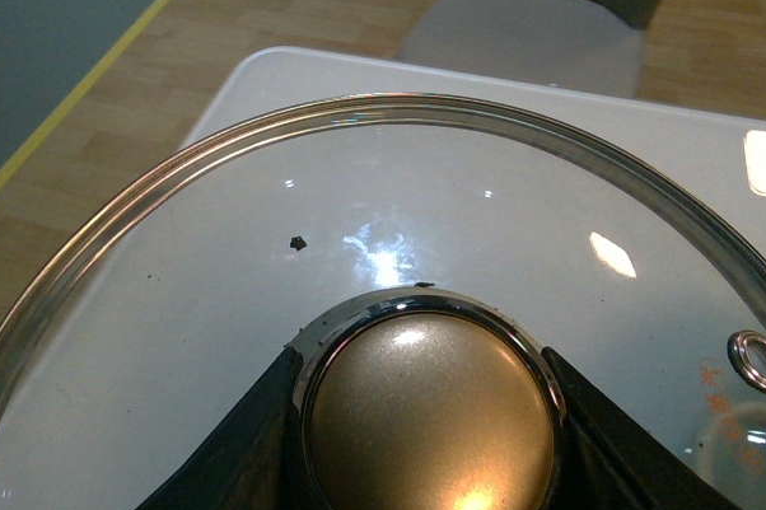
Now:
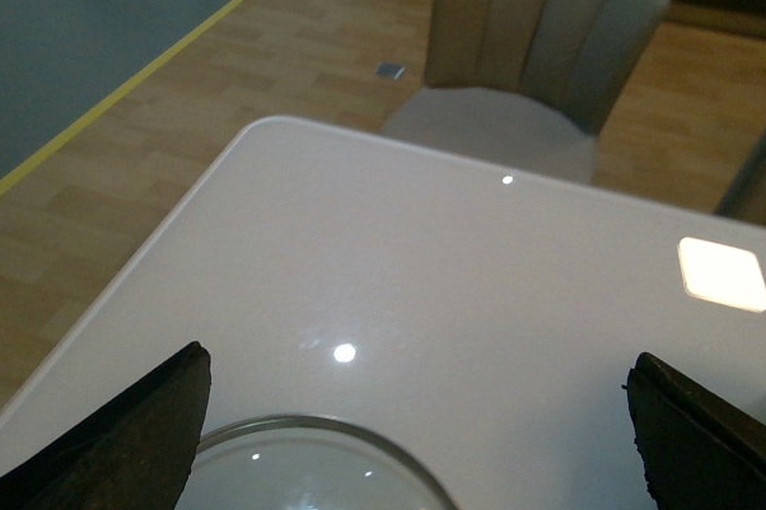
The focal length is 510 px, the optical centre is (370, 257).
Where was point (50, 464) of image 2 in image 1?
on the gripper
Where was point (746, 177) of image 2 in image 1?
out of view
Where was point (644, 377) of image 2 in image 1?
on the gripper
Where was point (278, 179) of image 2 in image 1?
hidden
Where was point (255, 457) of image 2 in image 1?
hidden
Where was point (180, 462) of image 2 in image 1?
on the gripper
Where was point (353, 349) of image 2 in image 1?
hidden
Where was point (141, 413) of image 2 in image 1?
on the gripper
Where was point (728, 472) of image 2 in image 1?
on the gripper
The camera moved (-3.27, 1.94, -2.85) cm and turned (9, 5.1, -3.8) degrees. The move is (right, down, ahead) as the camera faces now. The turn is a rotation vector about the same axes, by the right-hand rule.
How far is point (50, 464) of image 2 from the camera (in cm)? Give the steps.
In image 1: it moves with the camera, so can't triangulate
Estimated depth: about 6.6 cm
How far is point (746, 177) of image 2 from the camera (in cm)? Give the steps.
In image 1: out of view, so can't triangulate
Estimated depth: about 88.8 cm
